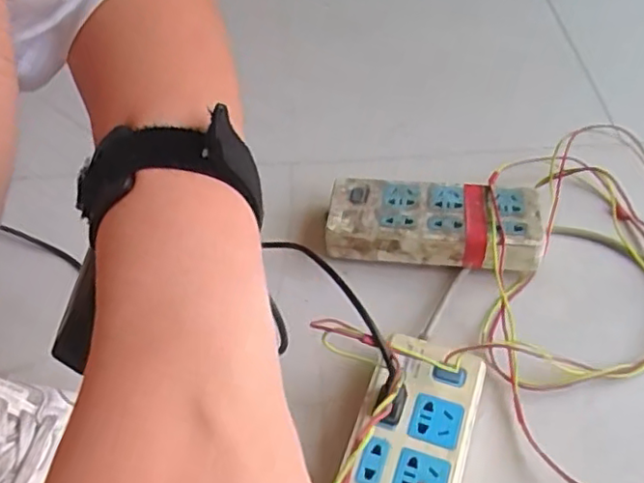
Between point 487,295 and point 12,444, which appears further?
point 487,295

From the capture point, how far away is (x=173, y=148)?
0.688 feet

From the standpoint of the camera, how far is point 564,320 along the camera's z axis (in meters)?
0.51

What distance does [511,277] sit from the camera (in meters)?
0.54

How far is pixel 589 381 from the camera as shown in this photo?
47.2 centimetres

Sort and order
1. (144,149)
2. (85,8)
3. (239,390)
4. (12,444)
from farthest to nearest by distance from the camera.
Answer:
(12,444) > (85,8) > (144,149) > (239,390)

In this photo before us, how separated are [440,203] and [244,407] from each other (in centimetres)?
40.7

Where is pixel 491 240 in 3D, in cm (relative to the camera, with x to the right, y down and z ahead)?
(14.3, -0.1, 52.1)

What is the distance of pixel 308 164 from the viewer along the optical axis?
0.63 metres

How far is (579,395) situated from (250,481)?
38.0 centimetres

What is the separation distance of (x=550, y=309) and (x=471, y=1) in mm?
577

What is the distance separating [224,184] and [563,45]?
0.64 m

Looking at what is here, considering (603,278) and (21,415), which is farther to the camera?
(603,278)

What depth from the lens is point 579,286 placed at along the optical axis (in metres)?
0.53

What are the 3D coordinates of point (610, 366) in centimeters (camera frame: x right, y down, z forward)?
(22.0, 9.5, 47.1)

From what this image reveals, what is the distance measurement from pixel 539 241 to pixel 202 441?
0.41 metres

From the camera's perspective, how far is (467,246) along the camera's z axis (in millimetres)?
527

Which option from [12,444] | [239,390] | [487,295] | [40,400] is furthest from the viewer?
[487,295]

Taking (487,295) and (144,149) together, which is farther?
(487,295)

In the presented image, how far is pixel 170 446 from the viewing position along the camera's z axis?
160 mm

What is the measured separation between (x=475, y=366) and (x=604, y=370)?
10.0 cm

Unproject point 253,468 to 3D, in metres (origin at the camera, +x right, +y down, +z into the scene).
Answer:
(-0.018, 0.061, 0.167)

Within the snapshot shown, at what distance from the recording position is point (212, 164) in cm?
21.1
